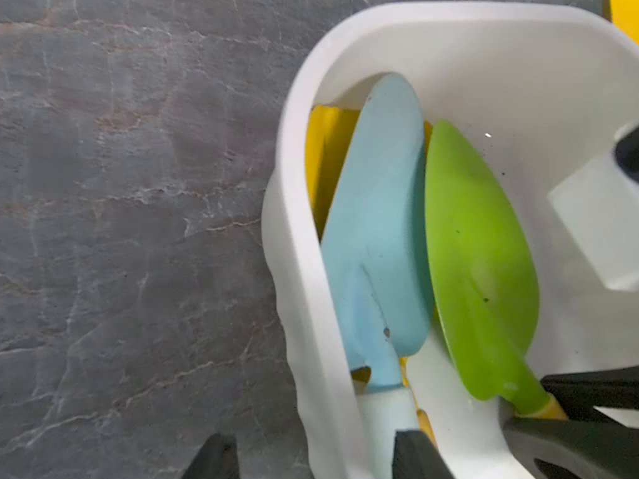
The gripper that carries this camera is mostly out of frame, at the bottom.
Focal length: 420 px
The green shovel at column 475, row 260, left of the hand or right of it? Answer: Right.
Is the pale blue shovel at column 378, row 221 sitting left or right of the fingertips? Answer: Right.
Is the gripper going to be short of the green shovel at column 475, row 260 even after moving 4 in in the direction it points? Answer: No.
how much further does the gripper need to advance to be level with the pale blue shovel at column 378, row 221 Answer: 7 cm.
